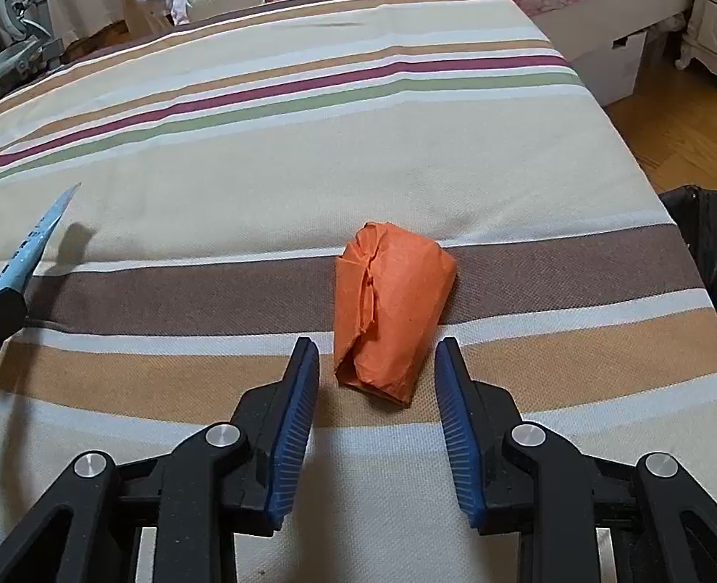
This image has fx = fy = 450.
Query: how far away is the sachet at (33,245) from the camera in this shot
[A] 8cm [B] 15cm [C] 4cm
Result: [B] 15cm
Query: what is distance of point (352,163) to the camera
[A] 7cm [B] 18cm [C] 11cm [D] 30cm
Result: [B] 18cm
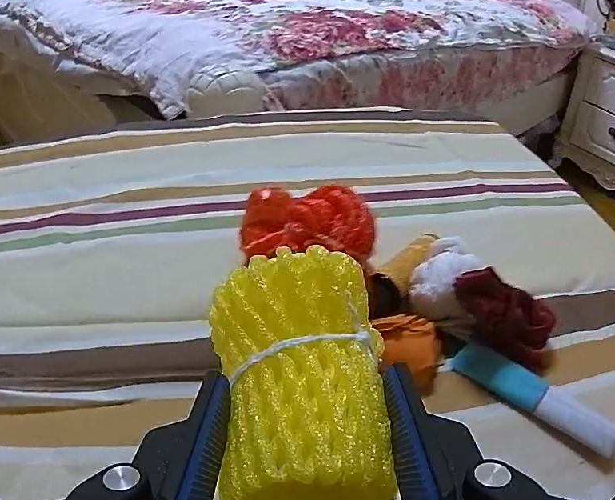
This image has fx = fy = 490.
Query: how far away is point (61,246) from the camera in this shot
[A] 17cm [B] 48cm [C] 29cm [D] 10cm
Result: [C] 29cm
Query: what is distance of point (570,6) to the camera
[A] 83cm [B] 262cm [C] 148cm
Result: [C] 148cm
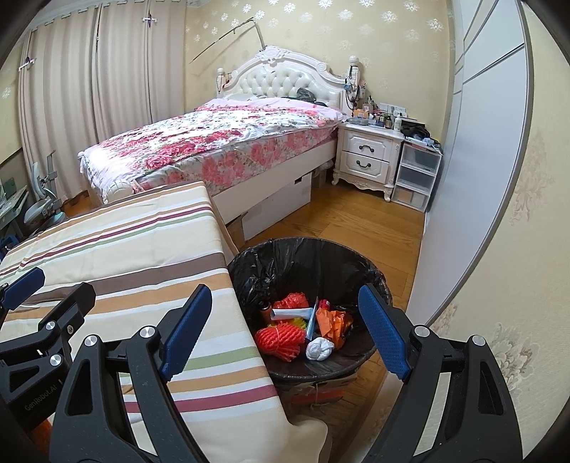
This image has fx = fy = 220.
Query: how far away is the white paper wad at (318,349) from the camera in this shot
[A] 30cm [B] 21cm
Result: [A] 30cm
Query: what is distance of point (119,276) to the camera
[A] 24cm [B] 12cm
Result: [A] 24cm
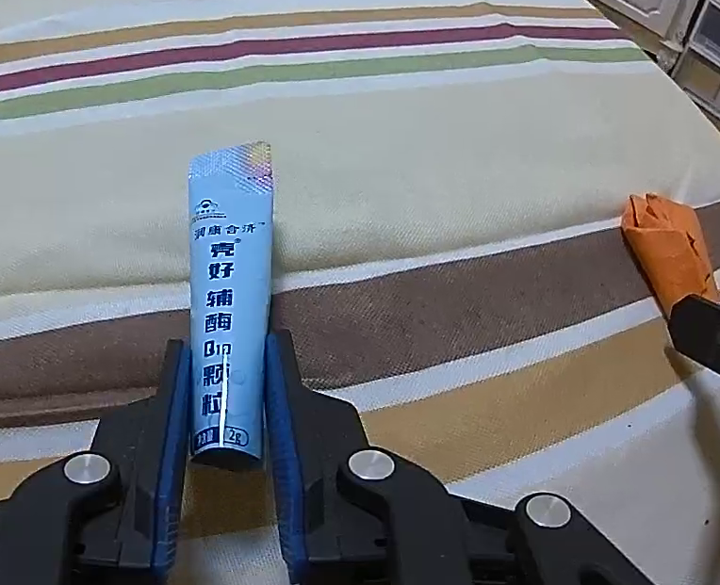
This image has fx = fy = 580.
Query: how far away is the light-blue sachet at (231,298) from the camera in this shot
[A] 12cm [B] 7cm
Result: [A] 12cm
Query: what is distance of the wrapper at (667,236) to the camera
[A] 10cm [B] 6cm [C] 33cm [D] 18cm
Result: [D] 18cm
